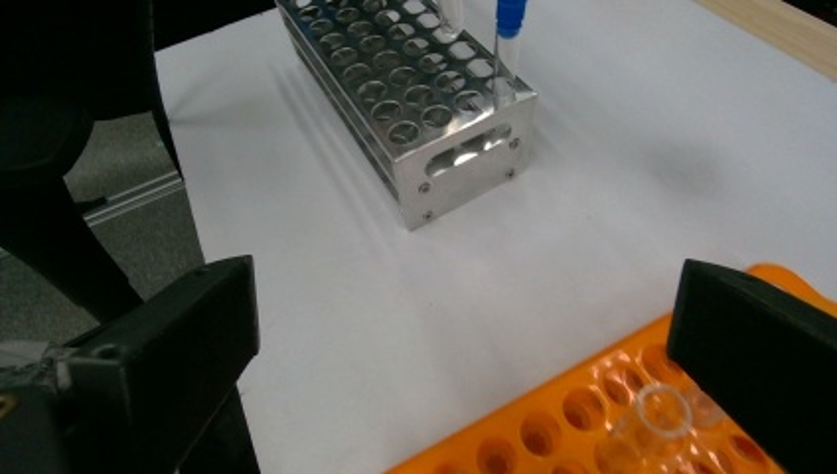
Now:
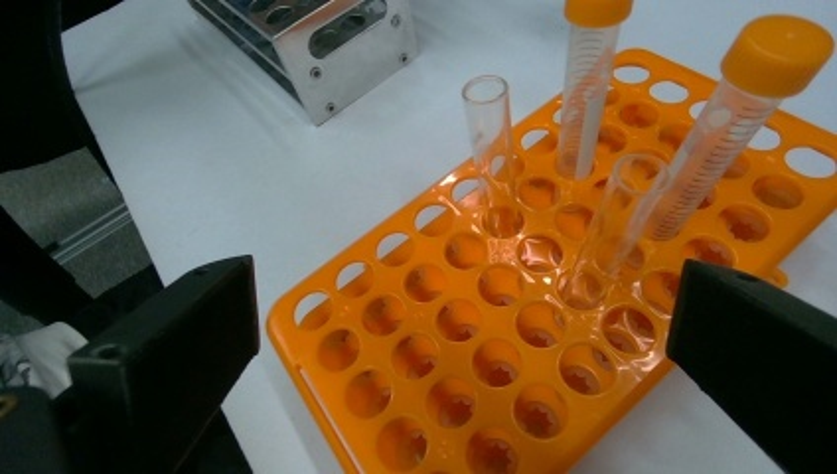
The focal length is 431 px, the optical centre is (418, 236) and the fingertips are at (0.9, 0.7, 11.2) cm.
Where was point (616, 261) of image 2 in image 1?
out of view
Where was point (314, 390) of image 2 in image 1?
out of view
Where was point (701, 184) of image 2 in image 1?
out of view
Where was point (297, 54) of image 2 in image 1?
[412, 173]
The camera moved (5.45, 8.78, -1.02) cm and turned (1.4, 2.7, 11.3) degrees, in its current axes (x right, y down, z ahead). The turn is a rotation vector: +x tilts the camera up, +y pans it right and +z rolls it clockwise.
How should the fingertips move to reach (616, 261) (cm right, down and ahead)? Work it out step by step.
In image 1: out of view, so can't triangulate
Depth ≈ 14.2 cm
Right of the camera = (x - centre x) × depth / focal length = (616 - 418) × 14.2 / 431 = 6.5 cm
Down from the camera = (y - centre y) × depth / focal length = (261 - 236) × 14.2 / 431 = 0.8 cm
From the fingertips = (right, down, depth) - fingertips = (6.5, 0.8, 14.2) - (0.9, 0.7, 11.2) = (5.6, 0.1, 3.0) cm
If I closed now, would that point be between the fingertips? no
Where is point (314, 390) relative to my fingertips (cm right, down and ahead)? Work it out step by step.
In image 1: out of view, so can't triangulate
Depth ≈ 16.7 cm
Right of the camera = (x - centre x) × depth / focal length = (314 - 418) × 16.7 / 431 = -4.0 cm
Down from the camera = (y - centre y) × depth / focal length = (390 - 236) × 16.7 / 431 = 6.0 cm
From the fingertips = (right, down, depth) - fingertips = (-4.0, 6.0, 16.7) - (0.9, 0.7, 11.2) = (-4.9, 5.3, 5.5) cm
If I closed now, would that point be between the fingertips? no
